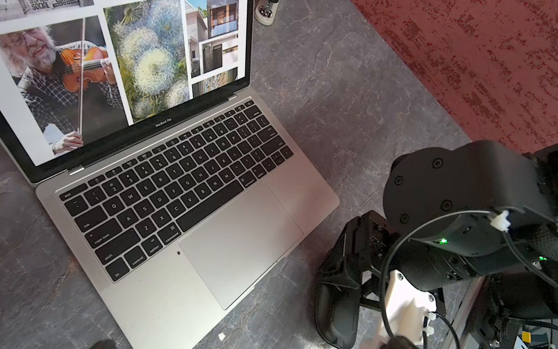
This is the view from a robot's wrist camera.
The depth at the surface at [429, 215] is 18.5 cm.
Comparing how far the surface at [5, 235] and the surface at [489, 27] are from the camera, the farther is the surface at [489, 27].
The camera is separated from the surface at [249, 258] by 31.7 cm.
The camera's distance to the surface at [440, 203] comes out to 18.3 cm.
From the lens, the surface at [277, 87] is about 47.3 cm away.
